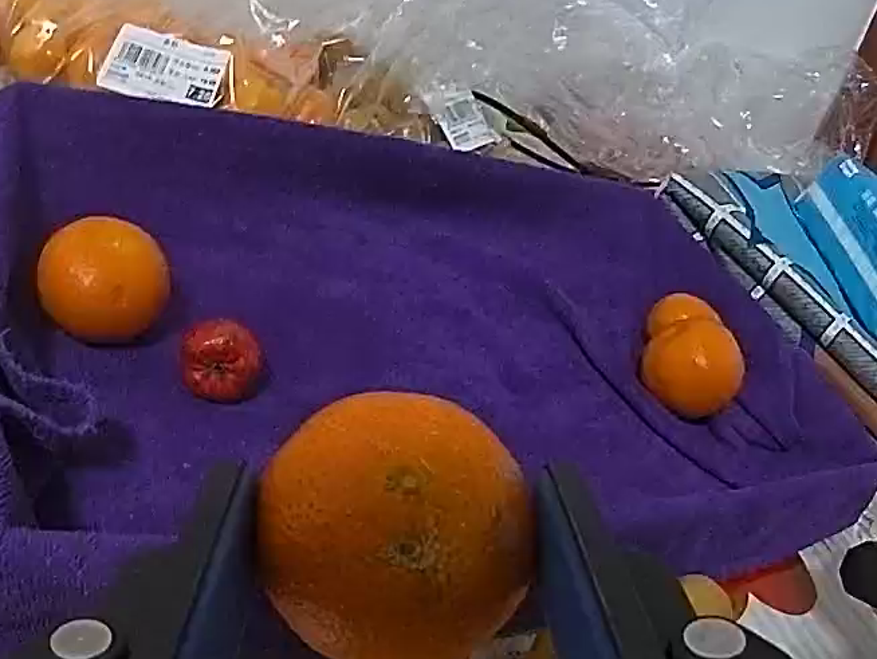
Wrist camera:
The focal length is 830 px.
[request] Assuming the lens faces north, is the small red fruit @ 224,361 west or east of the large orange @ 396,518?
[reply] West
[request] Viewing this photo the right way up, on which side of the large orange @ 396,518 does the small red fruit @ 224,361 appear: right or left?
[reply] Left
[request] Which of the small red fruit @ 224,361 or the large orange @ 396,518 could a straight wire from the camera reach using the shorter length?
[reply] The large orange
